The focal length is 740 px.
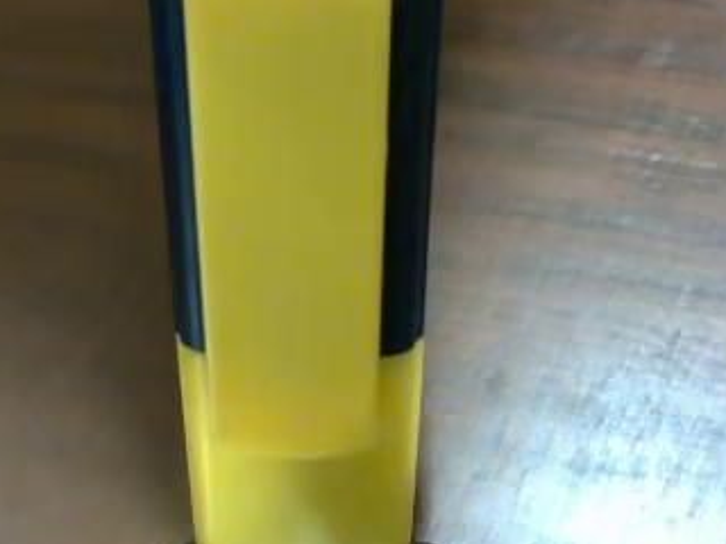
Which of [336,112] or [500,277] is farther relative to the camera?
[500,277]

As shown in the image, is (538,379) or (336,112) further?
(538,379)

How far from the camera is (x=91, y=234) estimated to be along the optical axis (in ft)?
0.273

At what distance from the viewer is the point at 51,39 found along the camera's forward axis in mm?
75

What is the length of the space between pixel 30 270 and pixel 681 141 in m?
0.073

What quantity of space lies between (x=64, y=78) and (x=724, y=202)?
70mm

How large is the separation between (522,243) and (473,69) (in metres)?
0.019

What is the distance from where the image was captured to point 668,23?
0.236ft

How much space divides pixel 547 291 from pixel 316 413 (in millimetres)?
30

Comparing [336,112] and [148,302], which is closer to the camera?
[336,112]

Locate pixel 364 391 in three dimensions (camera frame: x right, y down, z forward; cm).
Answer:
(0.0, 1.2, 7.1)

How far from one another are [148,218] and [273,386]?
0.085 ft

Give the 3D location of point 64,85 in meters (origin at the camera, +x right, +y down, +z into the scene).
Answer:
(-0.031, -0.020, 0.076)

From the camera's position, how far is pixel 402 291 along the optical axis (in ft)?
0.224

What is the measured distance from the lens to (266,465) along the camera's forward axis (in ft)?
0.240

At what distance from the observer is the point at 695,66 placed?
0.241 ft

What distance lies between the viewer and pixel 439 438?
0.092 meters

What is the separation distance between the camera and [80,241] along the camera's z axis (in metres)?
0.084

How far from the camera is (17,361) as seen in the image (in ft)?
0.299

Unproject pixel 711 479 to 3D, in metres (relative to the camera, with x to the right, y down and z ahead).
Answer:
(0.043, 0.026, 0.093)
